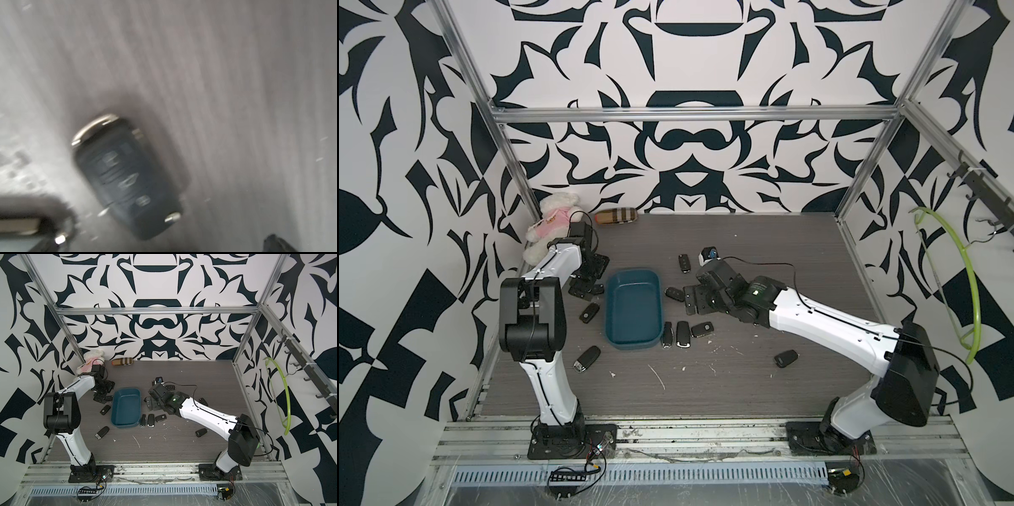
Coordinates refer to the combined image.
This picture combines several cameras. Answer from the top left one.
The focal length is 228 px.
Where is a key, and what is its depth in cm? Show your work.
Pixel: (128, 174)
Edges: (91, 121), (162, 232)
Size in the image = √((162 - 91)² + (232 - 121)²) = 132 px
Real size ≈ 6.7 cm
Distance from the camera = focal length × real size / size in the image = 228 × 6.7 / 132 = 11.6 cm
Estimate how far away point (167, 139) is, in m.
0.123
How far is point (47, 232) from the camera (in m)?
0.116
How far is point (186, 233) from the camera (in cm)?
15.0
